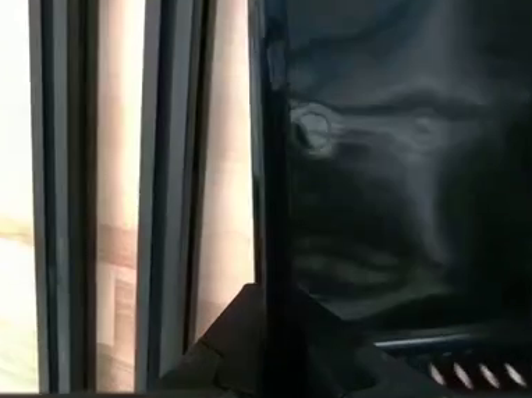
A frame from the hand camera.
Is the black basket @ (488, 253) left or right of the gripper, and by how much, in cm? 8.5 cm right
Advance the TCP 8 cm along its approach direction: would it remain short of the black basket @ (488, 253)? no
